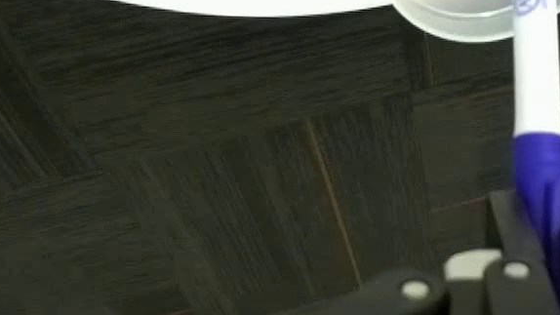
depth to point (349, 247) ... 174 cm
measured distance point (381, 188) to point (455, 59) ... 37 cm
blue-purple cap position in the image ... (541, 163)
